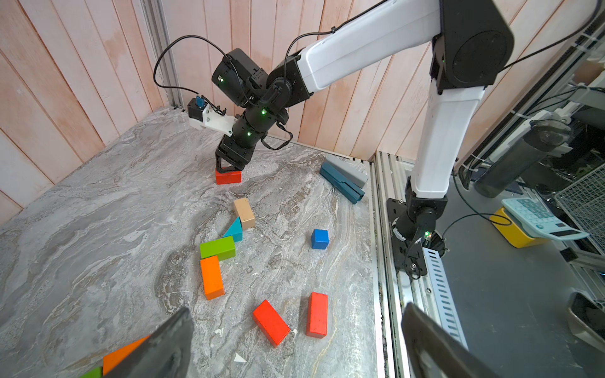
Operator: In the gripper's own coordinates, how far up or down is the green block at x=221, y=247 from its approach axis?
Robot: Move 17.3 cm down.
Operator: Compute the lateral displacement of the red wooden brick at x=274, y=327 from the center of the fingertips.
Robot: Approximately 3.5 cm to the left.
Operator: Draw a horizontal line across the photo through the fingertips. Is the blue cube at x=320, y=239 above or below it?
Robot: In the photo, the blue cube at x=320, y=239 is above the fingertips.
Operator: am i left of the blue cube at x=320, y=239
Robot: yes
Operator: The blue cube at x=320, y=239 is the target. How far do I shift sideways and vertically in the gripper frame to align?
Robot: It's 4.9 cm to the right and 19.3 cm down in the gripper's frame.
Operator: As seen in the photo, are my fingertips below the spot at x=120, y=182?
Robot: Yes.
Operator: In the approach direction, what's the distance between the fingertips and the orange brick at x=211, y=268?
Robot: Something like 21.0 cm.
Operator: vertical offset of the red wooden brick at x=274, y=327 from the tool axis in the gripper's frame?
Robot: Move 23.4 cm down.
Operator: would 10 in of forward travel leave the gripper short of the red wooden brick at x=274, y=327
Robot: no
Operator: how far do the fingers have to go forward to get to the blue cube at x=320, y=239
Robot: That'd be 29.1 cm.
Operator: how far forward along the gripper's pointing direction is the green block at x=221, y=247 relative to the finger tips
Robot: 24.5 cm ahead.
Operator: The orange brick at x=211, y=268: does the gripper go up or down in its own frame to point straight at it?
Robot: It's down.
